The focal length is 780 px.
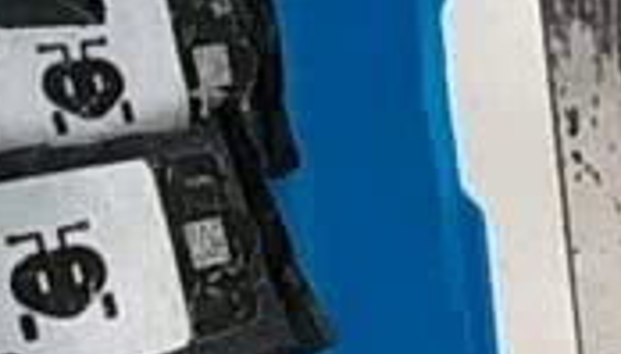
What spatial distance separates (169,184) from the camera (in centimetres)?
23.7

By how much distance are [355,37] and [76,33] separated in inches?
4.29

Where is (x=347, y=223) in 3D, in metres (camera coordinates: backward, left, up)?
(-0.314, -0.016, -0.019)

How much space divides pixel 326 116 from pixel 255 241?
86 mm

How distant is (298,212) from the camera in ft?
1.062

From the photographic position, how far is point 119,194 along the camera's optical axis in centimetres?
22.7

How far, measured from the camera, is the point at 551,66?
6.082 feet

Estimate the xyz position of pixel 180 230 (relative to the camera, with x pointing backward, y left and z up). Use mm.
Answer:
(-236, 38, -17)

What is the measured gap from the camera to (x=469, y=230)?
0.956 feet

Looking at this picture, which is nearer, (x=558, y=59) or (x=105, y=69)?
(x=105, y=69)

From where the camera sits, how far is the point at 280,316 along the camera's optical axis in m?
0.253

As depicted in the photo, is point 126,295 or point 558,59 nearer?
point 126,295

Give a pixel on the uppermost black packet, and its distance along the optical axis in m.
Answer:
[55, 273], 0.213 m

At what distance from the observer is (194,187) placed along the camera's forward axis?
0.792 ft

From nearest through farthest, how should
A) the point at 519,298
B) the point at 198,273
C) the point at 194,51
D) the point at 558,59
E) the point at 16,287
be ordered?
the point at 16,287 → the point at 198,273 → the point at 194,51 → the point at 519,298 → the point at 558,59

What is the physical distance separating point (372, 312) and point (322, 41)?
4.40 inches

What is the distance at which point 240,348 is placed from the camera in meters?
0.243

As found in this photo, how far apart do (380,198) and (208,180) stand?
0.084m
